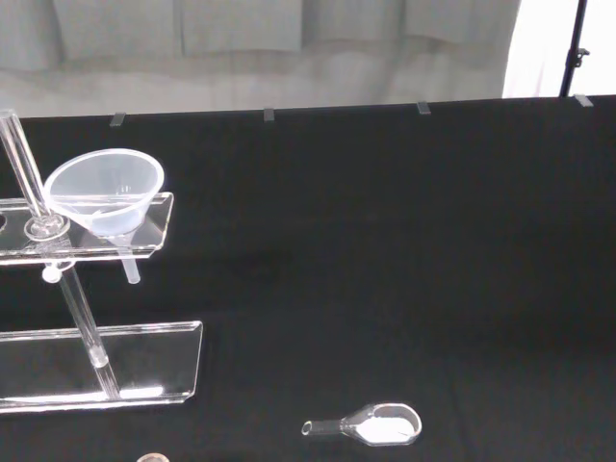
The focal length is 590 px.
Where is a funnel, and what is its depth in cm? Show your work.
Position in the image: (106, 188)
Endpoints: (90, 232), (156, 161)
Size in the image = sqrt((156 - 90)**2 + (232 - 161)**2) = 97 px
Actual size ~ 7.6 cm
Depth = focal length * actual size / size in the image = 590 * 7.6 / 97 = 46.2 cm
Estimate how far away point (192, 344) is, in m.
0.622
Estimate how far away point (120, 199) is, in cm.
48.8
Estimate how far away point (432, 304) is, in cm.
66.6
